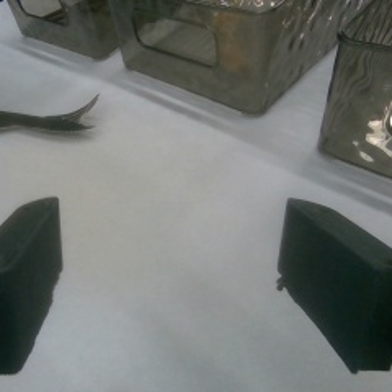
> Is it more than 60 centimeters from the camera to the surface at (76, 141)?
no
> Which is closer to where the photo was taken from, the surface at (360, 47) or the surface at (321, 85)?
the surface at (360, 47)
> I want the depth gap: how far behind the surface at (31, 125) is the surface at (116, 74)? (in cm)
roughly 4.4 centimeters
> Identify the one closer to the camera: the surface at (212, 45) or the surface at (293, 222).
the surface at (293, 222)
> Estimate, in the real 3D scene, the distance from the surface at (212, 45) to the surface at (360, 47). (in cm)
roughly 10.0 centimeters
